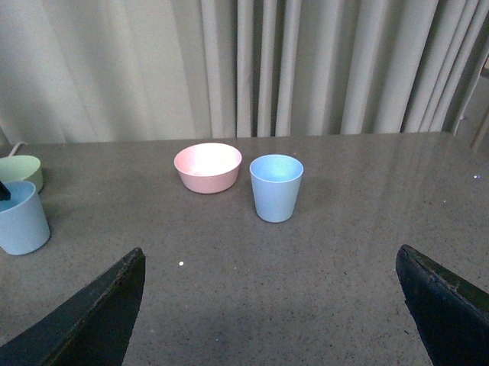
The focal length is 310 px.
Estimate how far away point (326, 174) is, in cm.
56.8
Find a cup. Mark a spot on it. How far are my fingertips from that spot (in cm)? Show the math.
Where the fingertips would meet: at (268, 254), depth ≈ 10.0 cm
Cup: at (276, 173), depth ≈ 47.0 cm
Ahead = object depth - fingertip depth = 47.0 - 10.0 = 37.0 cm
Right of the fingertips ≈ 4.1 cm
Down from the fingertips ≈ -4.3 cm
Distance = √(ahead² + right² + down²) = √(37.0² + 4.1² + (-4.3)²) = 37.5 cm
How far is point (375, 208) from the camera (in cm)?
48.2
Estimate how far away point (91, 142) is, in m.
0.705
